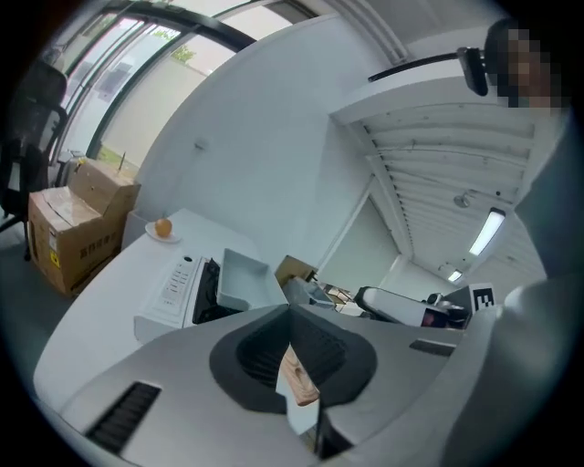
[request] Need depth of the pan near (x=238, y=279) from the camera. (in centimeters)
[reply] About 36 centimeters
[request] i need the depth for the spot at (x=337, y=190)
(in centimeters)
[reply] About 166 centimeters
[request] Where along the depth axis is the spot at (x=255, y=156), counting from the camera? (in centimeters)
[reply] About 112 centimeters
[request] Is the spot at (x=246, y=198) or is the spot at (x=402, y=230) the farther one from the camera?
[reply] The spot at (x=402, y=230)
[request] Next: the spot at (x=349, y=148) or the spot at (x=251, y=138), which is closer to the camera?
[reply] The spot at (x=251, y=138)
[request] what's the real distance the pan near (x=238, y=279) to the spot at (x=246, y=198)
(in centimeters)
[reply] About 101 centimeters
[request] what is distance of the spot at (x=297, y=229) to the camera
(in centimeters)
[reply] About 157 centimeters
